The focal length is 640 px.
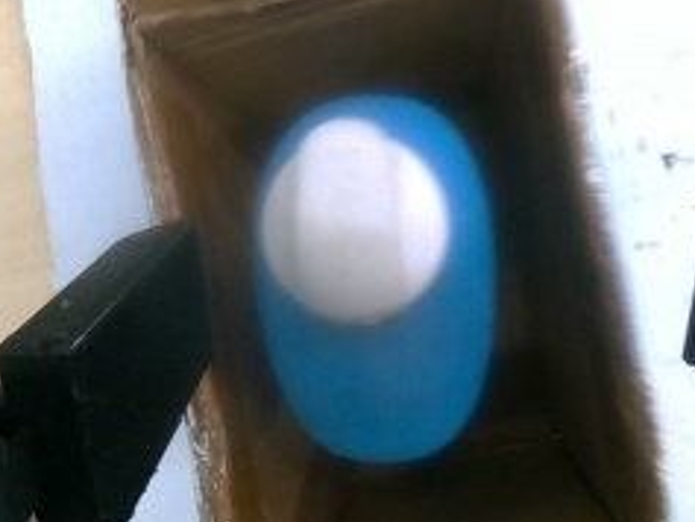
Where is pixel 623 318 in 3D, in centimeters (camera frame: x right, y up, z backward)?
(5.6, -1.1, -12.5)

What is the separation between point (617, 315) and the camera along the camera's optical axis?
0.422ft

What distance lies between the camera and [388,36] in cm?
17.6

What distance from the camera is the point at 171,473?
12.58 inches

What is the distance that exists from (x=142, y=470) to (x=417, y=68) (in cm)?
15.8

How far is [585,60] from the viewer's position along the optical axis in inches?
11.49

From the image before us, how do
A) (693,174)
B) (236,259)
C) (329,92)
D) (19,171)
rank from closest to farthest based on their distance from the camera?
(236,259) → (329,92) → (693,174) → (19,171)

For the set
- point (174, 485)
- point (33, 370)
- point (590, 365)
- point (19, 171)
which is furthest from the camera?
point (19, 171)

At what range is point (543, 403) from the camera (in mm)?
274

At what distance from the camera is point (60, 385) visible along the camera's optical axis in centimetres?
7.0

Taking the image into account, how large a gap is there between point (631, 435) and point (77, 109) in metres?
0.313

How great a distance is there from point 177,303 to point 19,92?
0.320 m

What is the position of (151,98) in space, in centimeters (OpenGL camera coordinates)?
(-4.6, 3.8, -15.0)

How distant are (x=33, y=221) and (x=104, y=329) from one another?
31.0 centimetres

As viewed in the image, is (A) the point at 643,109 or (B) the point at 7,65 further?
(B) the point at 7,65

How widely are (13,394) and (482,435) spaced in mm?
238

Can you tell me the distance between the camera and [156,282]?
89mm

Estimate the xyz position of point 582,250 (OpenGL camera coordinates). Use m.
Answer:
(0.053, 0.002, -0.140)

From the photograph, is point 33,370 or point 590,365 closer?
point 33,370

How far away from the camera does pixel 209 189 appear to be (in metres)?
0.175

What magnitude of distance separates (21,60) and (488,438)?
12.44 inches

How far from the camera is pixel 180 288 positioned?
0.095 metres
